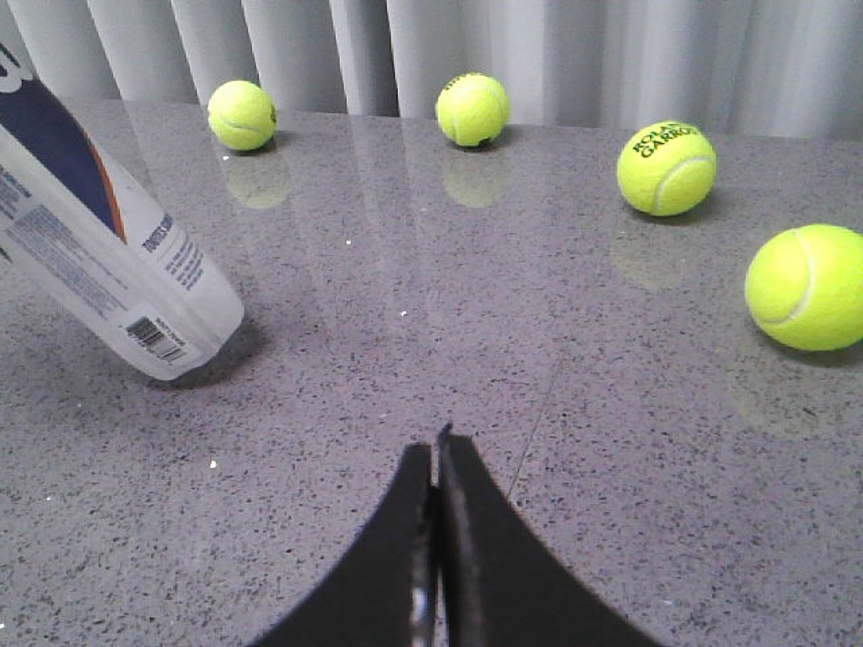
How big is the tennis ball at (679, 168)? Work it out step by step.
Actual size ~ 6.4 cm
Edge pixels: (618, 168), (716, 168)
Apparent size = 716 - 618 = 98 px
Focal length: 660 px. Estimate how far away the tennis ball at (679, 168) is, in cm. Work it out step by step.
Distance = focal length * actual size / apparent size = 660 * 6.4 / 98 = 43.1 cm
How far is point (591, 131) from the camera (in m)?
0.628
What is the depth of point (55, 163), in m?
0.295
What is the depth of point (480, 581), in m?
0.072
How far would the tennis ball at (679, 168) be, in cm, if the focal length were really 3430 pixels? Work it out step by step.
Distance = focal length * actual size / apparent size = 3430 * 6.4 / 98 = 224.0 cm
